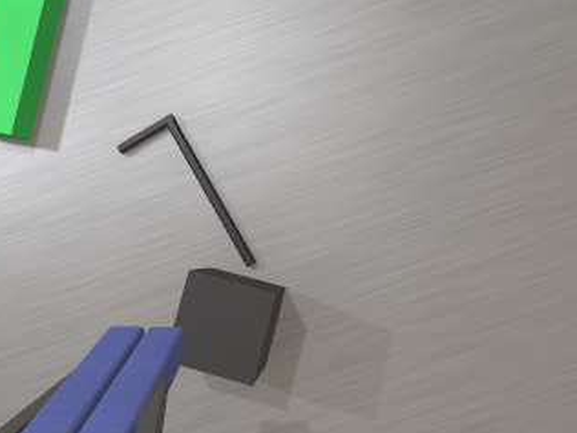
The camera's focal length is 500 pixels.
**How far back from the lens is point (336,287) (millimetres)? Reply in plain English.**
In camera coordinates, point (336,287) has a depth of 188 millimeters.

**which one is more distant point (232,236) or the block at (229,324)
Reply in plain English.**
Of point (232,236) and the block at (229,324), the more remote from the camera is point (232,236).

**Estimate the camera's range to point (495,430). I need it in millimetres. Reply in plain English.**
The estimated depth of point (495,430) from the camera is 179 millimeters.

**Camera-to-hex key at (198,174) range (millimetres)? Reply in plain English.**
From the look of it, the hex key at (198,174) is 192 millimeters from the camera.

